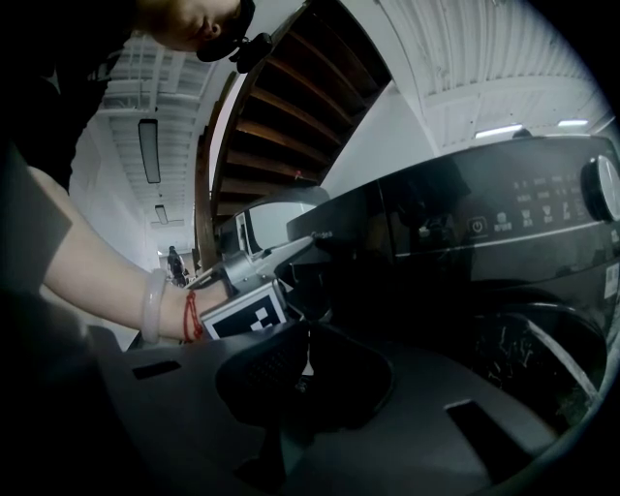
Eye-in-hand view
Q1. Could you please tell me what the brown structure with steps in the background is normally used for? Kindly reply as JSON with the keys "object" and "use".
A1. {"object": "staircase", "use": "walking up and down between floors"}

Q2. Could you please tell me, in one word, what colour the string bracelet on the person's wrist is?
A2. Red

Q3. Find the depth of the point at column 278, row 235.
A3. 561 millimetres

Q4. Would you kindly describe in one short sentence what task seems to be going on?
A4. A person seems to be using a hand-held gripper close to a black appliance with a control panel.

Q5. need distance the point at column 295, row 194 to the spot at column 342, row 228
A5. 433 millimetres

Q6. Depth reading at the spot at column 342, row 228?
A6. 196 millimetres

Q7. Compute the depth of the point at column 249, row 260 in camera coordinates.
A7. 143 millimetres

